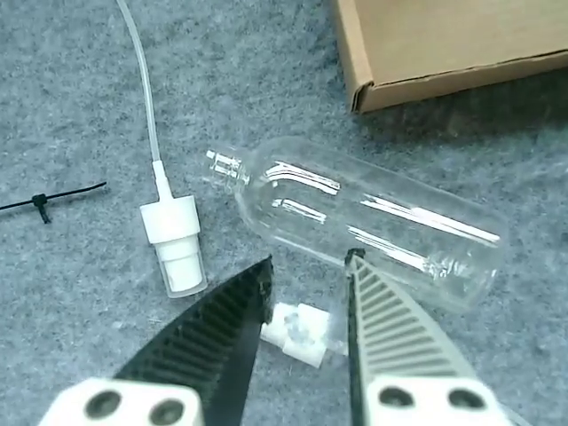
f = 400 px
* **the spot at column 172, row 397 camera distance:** 0.075 meters
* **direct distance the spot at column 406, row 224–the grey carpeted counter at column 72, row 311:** 0.160 meters
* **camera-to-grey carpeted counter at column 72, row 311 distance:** 0.192 meters
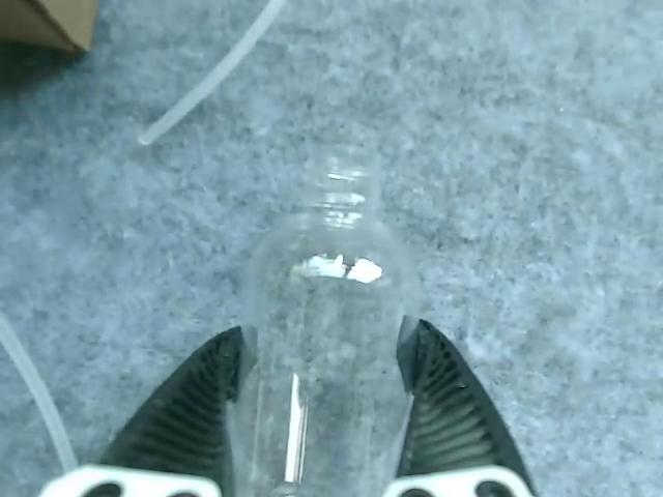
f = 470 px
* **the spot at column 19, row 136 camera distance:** 0.134 meters
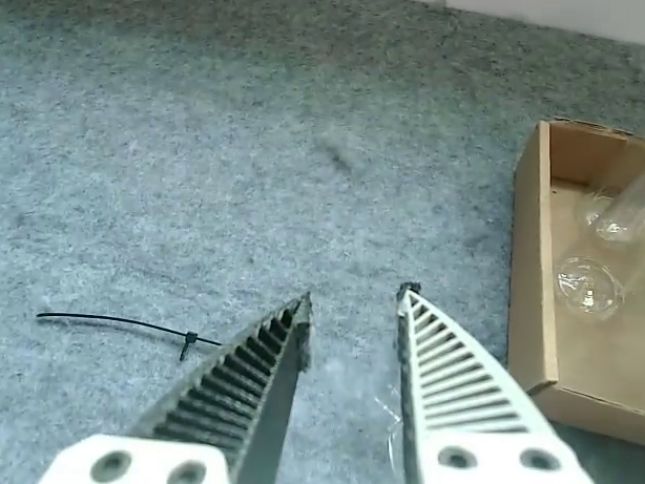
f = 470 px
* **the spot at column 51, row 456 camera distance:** 0.197 meters
